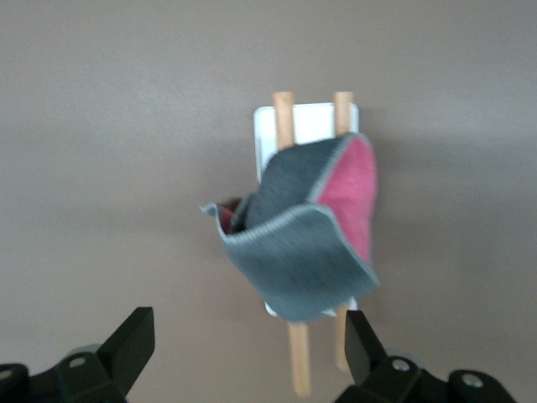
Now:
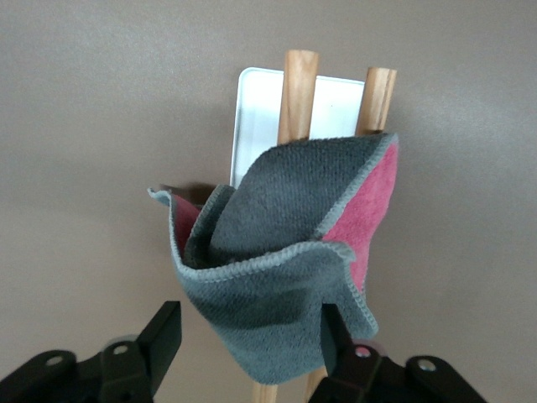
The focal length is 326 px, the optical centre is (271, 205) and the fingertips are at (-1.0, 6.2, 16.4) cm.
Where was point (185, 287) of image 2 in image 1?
[229, 250]
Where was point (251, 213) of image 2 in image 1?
[266, 199]
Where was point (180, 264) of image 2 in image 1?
[225, 237]
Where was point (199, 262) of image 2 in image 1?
[236, 233]
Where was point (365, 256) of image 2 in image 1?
[363, 229]
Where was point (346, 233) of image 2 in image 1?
[335, 206]
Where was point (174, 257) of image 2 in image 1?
[220, 235]
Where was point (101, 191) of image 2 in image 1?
[167, 215]
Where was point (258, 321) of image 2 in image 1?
[278, 269]
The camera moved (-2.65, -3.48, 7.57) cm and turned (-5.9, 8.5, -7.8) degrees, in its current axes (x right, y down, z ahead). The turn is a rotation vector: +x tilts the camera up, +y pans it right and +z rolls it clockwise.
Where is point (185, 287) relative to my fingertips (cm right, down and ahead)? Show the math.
In image 1: (229, 250)
Lens distortion: small
Corrected for the turn = (229, 250) rotated by (5.9, -8.5, 7.8) degrees = (176, 207)
Parallax in y = 207 - 287 = -80 px
Pixels from centre = 207 - 205 = 2 px
Depth = (focal length * move down - pixels from centre * move ahead) / parallax = (326 * (-3.48) - 2 * 7.57) / (-80) = (-1134.48 - 15.14) / (-80) = -1149.62 / (-80) = 14.4 cm
Right of the camera = (x - centre x) * depth / focal length = (185 - 271) * 14.4 / 326 = -3.8 cm
Down from the camera = (y - centre y) * depth / focal length = (287 - 205) * 14.4 / 326 = 3.6 cm
From the fingertips = (right, down, depth) - fingertips = (-3.8, 3.6, 14.4) - (-1.0, 6.2, 16.4) = (-2.8, -2.6, -2.0) cm
Would closing now pinch that exact spot? no
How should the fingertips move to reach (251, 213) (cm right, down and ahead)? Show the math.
In image 1: (266, 199)
Lens distortion: small
Corrected for the turn = (266, 199) rotated by (5.9, -8.5, 7.8) degrees = (220, 161)
Parallax in y = 161 - 213 = -52 px
Pixels from centre = 161 - 205 = -44 px
Depth = (focal length * move down - pixels from centre * move ahead) / parallax = (326 * (-3.48) - (-44) * 7.57) / (-52) = (-1134.48 - (-333.08)) / (-52) = -801.4 / (-52) = 15.4 cm
Right of the camera = (x - centre x) * depth / focal length = (251 - 271) * 15.4 / 326 = -0.9 cm
Down from the camera = (y - centre y) * depth / focal length = (213 - 205) * 15.4 / 326 = 0.4 cm
From the fingertips = (right, down, depth) - fingertips = (-0.9, 0.4, 15.4) - (-1.0, 6.2, 16.4) = (0.1, -5.8, -1.0) cm
Would closing now pinch that exact spot? no
